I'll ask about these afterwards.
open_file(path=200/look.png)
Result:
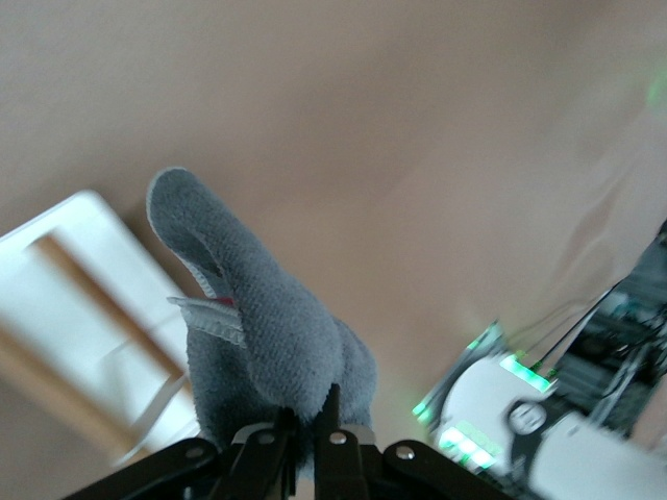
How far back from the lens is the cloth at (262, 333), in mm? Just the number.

136

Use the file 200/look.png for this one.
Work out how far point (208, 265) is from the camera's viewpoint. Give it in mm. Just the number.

163

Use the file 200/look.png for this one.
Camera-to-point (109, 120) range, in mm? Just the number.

296

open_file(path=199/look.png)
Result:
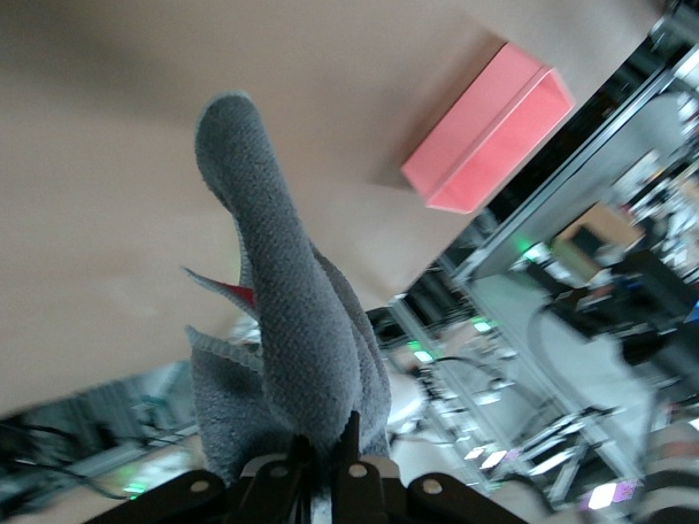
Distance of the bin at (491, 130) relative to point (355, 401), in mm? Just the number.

794

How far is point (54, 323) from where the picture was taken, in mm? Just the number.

671

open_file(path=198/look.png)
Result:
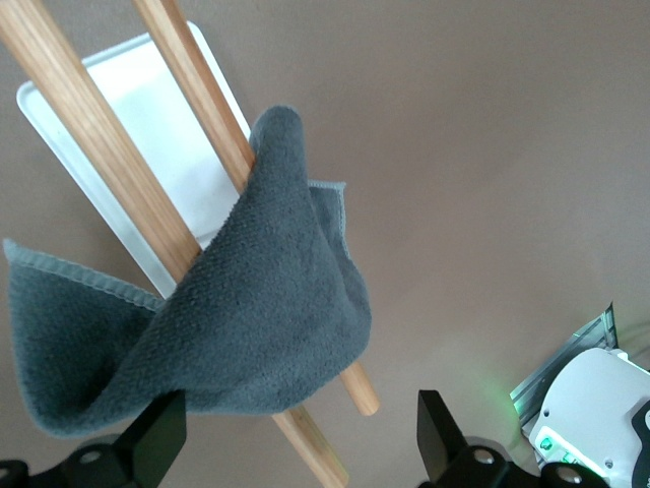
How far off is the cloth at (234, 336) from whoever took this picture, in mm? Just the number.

147

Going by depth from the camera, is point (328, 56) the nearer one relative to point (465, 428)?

yes

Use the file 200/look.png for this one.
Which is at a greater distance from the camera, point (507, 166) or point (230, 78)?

point (507, 166)

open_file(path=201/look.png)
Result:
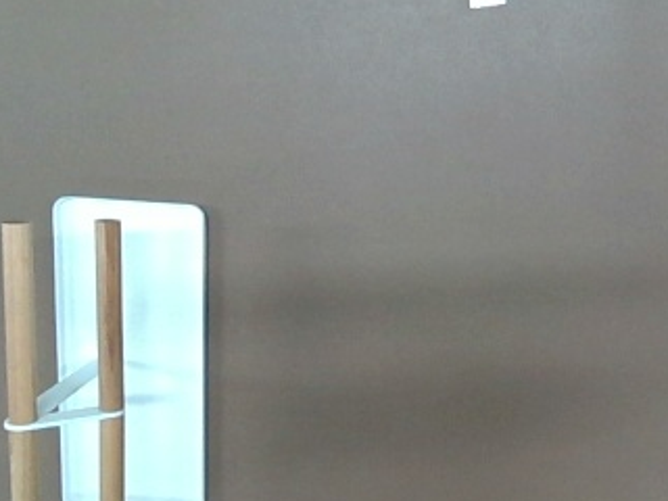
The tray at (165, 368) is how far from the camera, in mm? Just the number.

613

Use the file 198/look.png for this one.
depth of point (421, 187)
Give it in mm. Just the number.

337

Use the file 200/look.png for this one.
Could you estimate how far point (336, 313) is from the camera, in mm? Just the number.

462

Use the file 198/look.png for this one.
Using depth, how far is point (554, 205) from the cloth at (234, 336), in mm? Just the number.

395

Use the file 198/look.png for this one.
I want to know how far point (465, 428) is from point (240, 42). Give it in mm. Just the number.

459

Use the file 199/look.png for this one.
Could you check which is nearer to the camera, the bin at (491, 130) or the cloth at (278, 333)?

cloth

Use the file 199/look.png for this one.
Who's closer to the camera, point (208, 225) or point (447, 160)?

point (208, 225)

